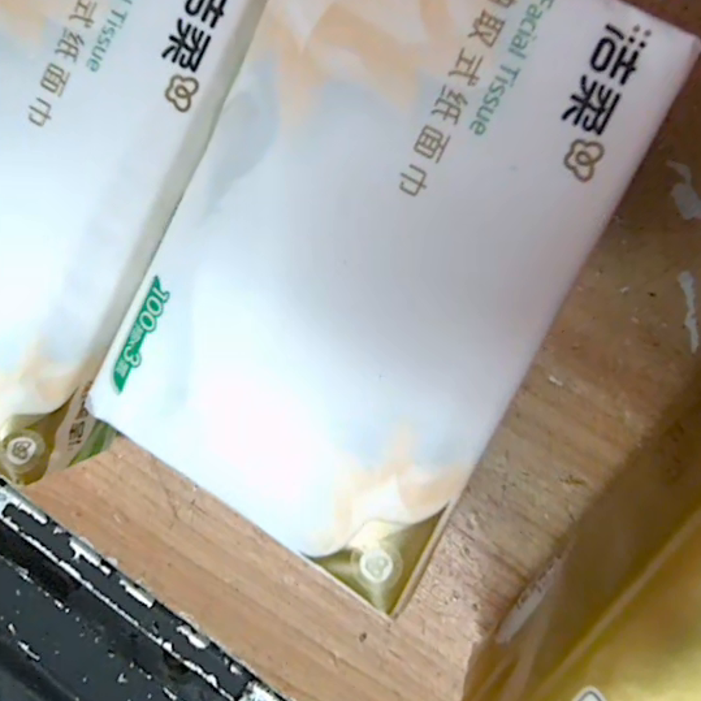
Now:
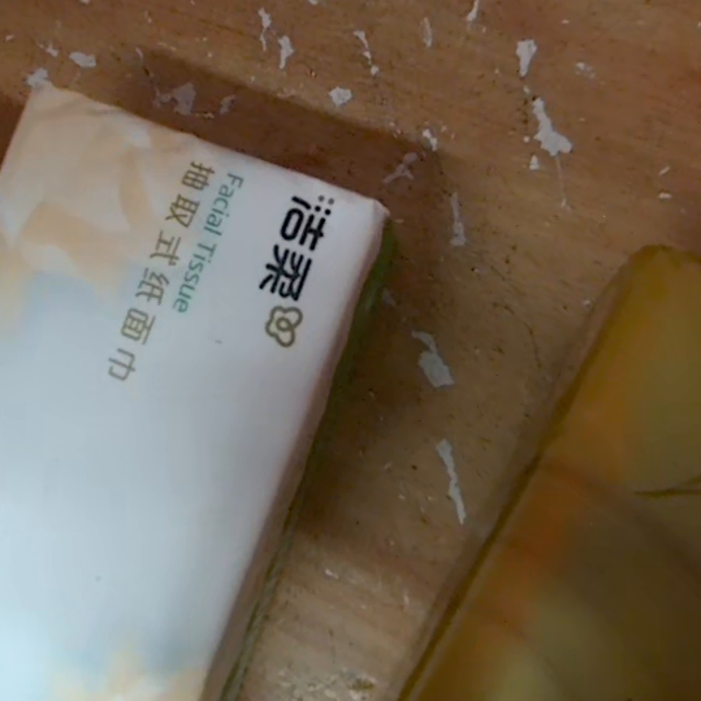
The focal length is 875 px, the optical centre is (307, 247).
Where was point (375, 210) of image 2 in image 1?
[692, 45]
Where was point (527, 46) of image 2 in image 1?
out of view
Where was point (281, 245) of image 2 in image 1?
[590, 76]
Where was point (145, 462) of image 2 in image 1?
[429, 275]
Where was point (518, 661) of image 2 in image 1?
out of view
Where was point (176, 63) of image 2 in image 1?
out of view
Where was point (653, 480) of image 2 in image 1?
out of view
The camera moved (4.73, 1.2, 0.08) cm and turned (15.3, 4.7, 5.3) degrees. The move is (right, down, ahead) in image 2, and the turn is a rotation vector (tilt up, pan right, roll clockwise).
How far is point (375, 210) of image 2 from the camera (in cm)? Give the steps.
In image 1: (692, 45)
Lens distortion: small, but non-square pixels can throw off triangulation
Depth ≈ 18.7 cm
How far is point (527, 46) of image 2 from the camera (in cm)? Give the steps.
In image 1: out of view, so can't triangulate
Depth ≈ 24.0 cm
